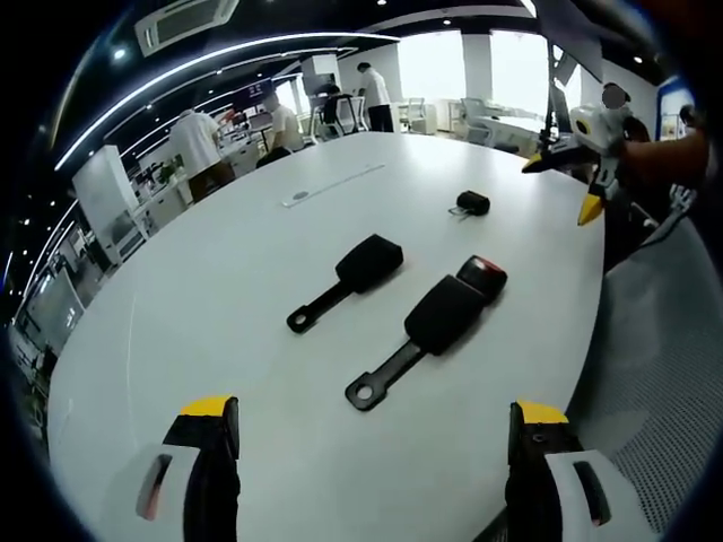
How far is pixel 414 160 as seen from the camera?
1.966 feet

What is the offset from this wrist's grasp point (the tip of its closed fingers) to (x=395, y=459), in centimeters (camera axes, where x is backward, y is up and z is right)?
(-4.2, -8.1, 1.6)

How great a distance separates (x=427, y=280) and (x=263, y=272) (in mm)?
240

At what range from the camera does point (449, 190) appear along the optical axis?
44.9cm

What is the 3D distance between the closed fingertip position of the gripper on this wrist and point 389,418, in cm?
8.8

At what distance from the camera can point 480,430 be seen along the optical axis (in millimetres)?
161

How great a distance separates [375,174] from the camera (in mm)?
549

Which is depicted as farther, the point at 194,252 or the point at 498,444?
the point at 194,252

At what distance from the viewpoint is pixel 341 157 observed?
2.323ft

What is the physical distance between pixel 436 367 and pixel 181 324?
37.1cm

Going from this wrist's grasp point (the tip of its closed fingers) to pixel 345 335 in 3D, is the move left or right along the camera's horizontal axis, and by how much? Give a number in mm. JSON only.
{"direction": "left", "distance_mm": 32}

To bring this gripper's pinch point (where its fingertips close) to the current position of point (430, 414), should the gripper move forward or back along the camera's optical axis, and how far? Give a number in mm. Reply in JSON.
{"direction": "forward", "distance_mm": 65}

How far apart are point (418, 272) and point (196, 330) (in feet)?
1.071

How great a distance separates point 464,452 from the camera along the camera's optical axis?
15.1cm

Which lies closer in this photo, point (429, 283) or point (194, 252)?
point (429, 283)

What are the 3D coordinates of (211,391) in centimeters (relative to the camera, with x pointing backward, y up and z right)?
(-21.2, -12.0, -18.4)

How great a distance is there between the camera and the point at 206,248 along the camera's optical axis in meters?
0.433

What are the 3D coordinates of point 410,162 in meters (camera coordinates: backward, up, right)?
(-0.593, 0.346, 0.108)

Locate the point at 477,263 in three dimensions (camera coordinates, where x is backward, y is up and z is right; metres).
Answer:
(-0.250, 0.026, 0.119)

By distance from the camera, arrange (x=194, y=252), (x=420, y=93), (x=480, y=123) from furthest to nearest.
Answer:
(x=420, y=93) > (x=480, y=123) > (x=194, y=252)

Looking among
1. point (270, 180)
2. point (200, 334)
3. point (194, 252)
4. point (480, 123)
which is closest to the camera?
point (200, 334)

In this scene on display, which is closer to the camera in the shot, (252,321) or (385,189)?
(252,321)

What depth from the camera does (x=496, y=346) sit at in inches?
8.42

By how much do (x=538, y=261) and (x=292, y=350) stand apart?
13.56 inches

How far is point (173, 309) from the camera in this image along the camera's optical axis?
314 mm

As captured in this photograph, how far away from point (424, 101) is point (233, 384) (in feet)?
15.353

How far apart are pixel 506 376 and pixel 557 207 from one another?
1.385ft
